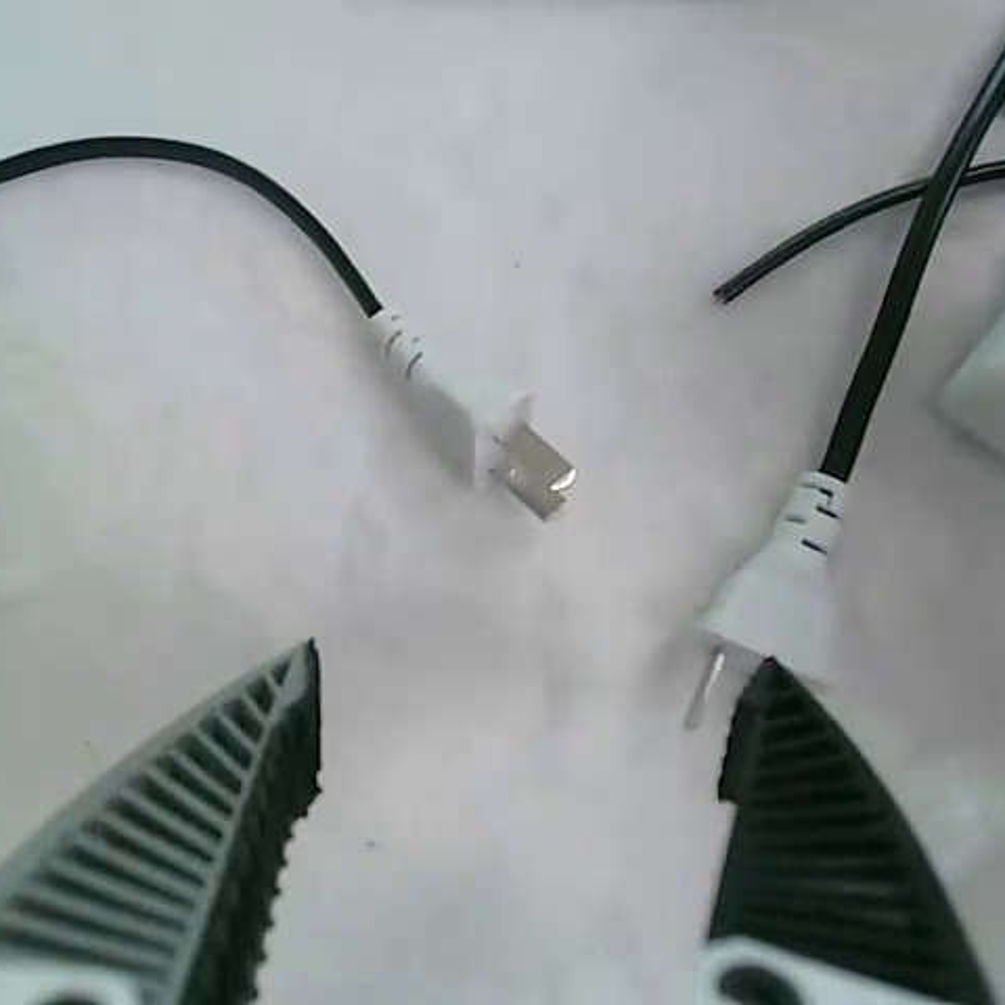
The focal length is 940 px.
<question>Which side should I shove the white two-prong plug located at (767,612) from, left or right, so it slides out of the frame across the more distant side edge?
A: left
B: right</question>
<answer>B</answer>
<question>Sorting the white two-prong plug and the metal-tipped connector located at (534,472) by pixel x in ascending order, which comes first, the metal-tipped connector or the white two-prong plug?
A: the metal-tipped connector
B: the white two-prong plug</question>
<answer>A</answer>
